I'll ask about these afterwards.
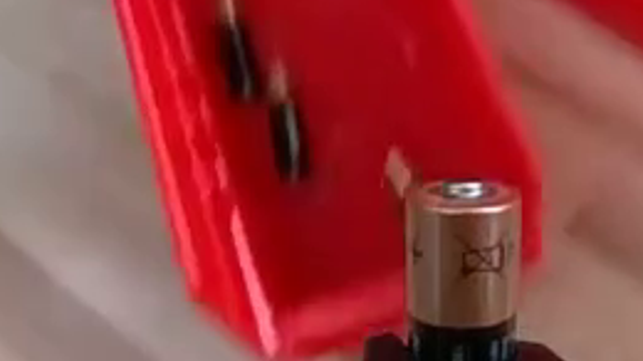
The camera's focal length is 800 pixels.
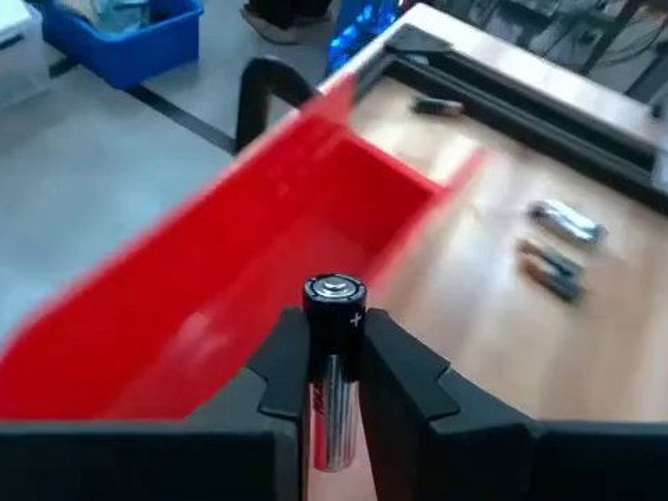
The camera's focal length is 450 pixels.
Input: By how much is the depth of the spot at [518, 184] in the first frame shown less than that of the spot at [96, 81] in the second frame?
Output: 54 in.
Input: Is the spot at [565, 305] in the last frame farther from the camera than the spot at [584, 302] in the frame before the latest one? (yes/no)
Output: Yes.
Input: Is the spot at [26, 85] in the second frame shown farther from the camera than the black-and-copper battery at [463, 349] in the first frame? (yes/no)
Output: Yes.
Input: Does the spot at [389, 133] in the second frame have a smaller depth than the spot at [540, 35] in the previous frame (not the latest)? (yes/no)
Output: No.
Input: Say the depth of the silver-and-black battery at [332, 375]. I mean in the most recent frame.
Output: About 4 in.
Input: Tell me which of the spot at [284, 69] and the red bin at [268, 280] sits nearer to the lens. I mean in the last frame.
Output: The red bin at [268, 280].
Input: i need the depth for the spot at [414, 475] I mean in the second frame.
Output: About 3 in.
